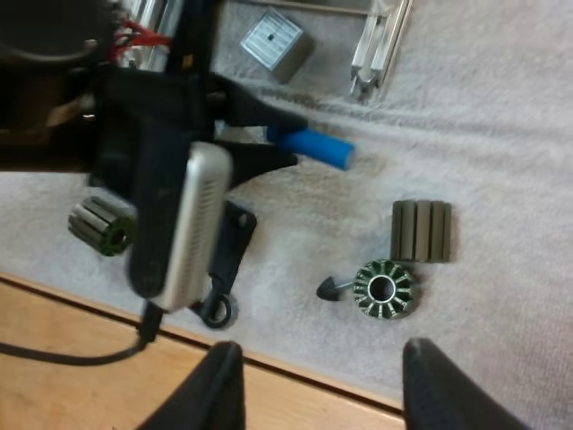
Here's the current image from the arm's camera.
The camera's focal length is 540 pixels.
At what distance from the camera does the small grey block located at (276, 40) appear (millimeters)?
432 mm.
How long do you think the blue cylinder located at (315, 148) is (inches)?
2.4 in.
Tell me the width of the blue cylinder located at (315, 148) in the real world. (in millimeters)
17 mm.
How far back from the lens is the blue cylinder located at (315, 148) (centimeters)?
36.1 cm.
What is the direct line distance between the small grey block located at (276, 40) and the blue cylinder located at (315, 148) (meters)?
0.122 m.
